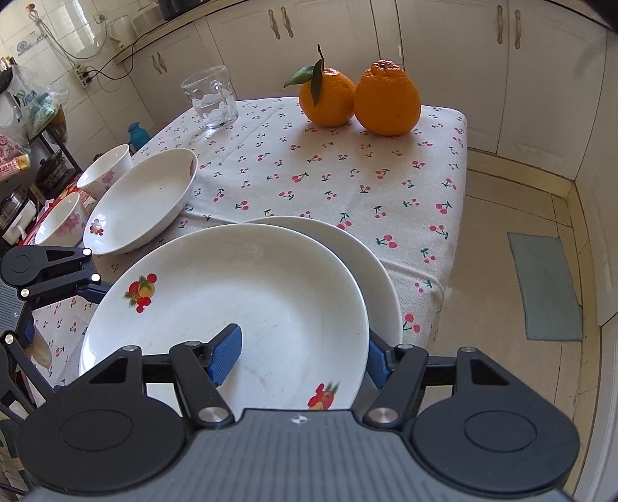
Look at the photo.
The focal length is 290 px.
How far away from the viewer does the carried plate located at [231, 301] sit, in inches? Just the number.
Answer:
6.6
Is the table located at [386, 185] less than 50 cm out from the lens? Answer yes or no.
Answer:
Yes
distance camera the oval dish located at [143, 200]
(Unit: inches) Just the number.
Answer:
13.9
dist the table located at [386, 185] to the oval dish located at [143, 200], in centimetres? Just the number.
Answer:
31.6
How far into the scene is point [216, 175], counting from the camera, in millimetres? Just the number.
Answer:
335
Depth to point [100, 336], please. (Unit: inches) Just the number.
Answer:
5.7
